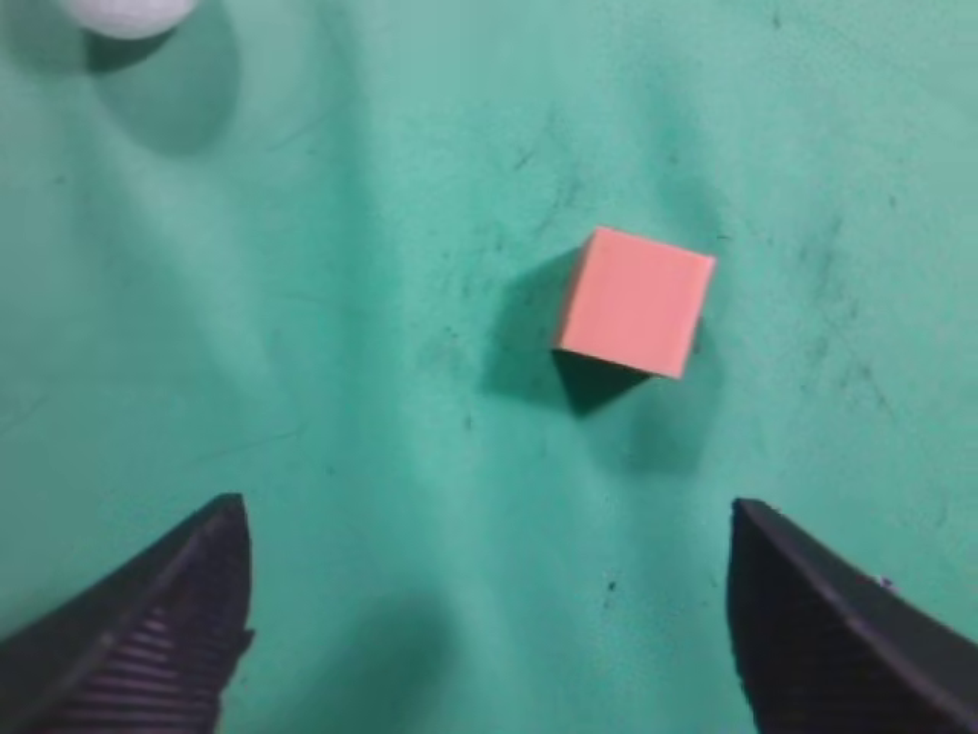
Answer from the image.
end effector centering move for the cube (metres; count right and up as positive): 0.038, 0.009
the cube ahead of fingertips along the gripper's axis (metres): 0.067
